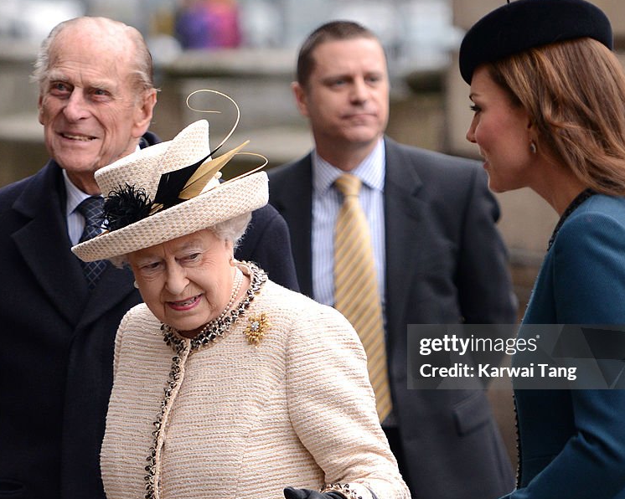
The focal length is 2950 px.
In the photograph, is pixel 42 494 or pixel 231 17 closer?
pixel 42 494

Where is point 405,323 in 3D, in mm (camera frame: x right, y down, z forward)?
(311, 247, 9820)

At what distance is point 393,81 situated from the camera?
30.9 m

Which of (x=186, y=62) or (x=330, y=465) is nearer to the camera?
(x=330, y=465)

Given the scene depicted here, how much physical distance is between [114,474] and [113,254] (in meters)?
0.49

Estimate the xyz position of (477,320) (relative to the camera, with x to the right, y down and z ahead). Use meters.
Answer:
(0.58, 0.25, 10.37)

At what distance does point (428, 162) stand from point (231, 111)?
950cm

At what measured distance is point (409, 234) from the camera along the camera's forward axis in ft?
33.2

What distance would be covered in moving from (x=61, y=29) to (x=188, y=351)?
2043mm

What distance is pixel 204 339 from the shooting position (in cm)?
622

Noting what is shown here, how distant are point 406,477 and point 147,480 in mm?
3595

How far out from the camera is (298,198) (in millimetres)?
10211

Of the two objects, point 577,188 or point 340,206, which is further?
point 340,206

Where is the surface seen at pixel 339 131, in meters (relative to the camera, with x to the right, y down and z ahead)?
(0.09, -0.41, 10.16)

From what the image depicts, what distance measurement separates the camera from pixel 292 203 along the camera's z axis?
10.2 metres

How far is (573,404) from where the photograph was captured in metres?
5.62

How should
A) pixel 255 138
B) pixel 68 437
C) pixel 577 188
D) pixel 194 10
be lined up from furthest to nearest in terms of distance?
1. pixel 194 10
2. pixel 255 138
3. pixel 68 437
4. pixel 577 188

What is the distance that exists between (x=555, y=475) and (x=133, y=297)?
7.31 feet

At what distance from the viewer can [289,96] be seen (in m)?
20.9

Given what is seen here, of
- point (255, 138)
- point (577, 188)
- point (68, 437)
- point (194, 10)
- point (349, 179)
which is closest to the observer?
point (577, 188)

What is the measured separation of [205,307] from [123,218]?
252 millimetres

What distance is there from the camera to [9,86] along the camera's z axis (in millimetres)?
23491

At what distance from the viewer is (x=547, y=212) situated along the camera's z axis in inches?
610
